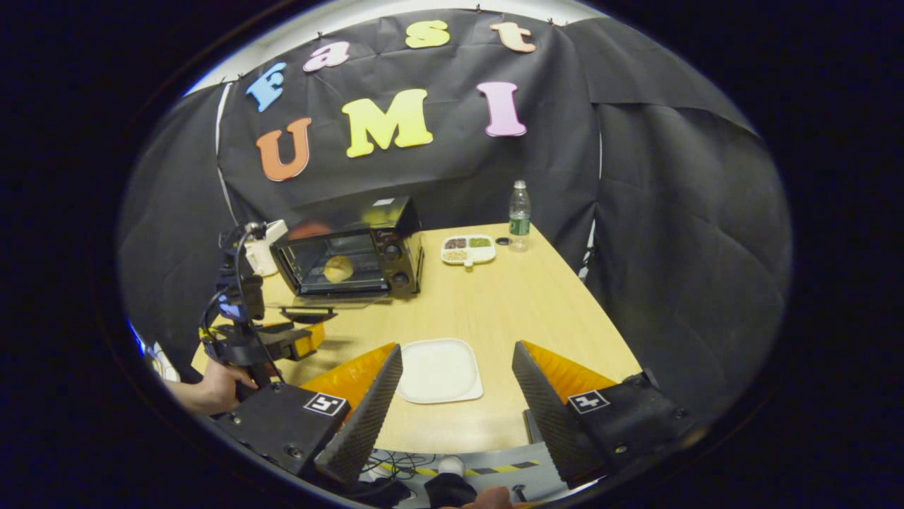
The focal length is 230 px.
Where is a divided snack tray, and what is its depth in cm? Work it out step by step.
Position in the image: (462, 244)
Edges: (441, 251), (494, 247)
Size in pixels = √((494 - 441)² + (251 - 247)²) = 53 px
True size ≈ 15.5 cm
Distance from the camera = focal length × true size / size in pixels = 230 × 15.5 / 53 = 67.3 cm
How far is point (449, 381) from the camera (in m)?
0.323
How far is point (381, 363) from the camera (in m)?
0.115
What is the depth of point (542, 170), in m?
0.855
